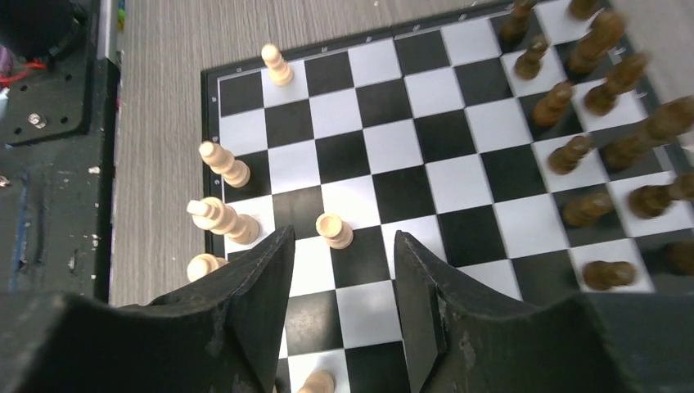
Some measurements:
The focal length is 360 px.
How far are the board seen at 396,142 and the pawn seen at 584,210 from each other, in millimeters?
approx. 107mm

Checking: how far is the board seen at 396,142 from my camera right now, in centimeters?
approx. 22cm

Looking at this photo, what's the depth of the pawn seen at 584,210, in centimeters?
approx. 18cm

